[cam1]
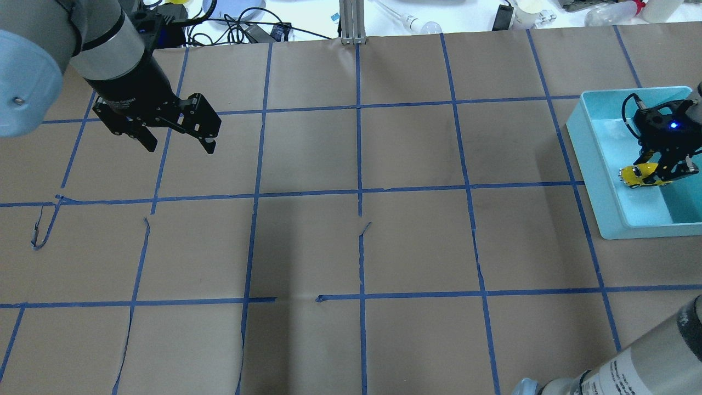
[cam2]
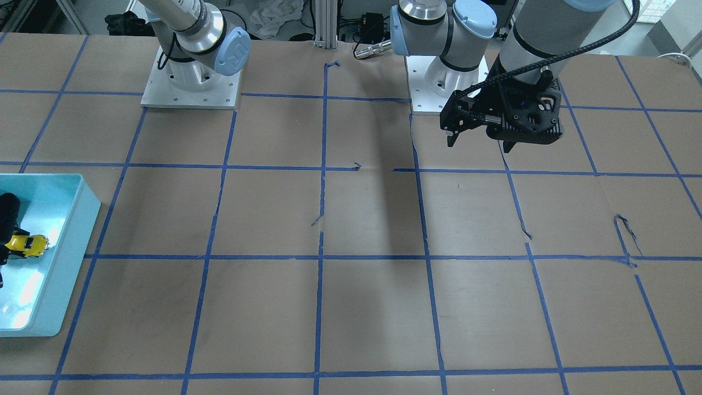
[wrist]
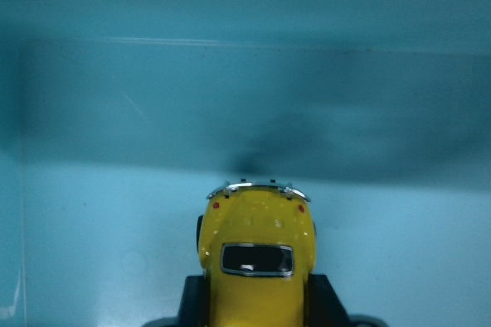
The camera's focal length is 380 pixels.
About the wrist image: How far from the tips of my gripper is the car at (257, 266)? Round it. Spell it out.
three centimetres
